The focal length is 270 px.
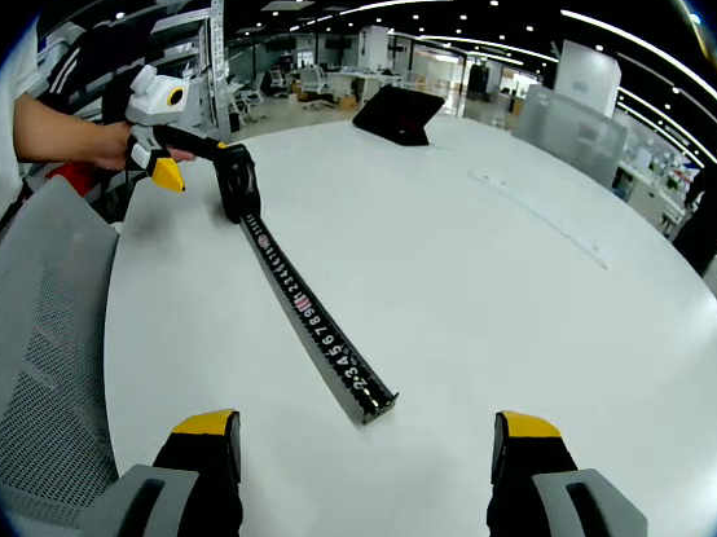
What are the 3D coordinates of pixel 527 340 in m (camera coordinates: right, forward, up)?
(0.143, 0.196, -0.061)

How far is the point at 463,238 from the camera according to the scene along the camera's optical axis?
11.52 inches

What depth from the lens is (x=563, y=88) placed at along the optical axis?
297.1 cm

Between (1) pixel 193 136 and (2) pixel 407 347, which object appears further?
(1) pixel 193 136

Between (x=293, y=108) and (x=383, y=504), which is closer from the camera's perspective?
(x=383, y=504)

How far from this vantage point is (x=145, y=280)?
236 millimetres

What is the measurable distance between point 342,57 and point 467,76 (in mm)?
2706

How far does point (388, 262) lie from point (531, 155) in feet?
2.09

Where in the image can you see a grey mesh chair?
(26, 338)

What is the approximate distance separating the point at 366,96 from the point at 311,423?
4.96 metres

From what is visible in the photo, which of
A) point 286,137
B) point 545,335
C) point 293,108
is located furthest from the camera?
point 293,108

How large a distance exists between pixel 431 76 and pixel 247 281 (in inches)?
241.62

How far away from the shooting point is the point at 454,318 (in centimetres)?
21.3

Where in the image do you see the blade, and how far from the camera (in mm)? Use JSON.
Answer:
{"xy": [313, 318], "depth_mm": 200}

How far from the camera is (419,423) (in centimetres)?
15.1

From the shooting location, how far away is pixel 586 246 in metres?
0.30

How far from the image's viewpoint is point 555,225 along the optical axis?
337mm

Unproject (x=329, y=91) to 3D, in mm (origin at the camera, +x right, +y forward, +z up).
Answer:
(-539, 4136, 3163)

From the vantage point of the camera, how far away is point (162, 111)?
0.767ft
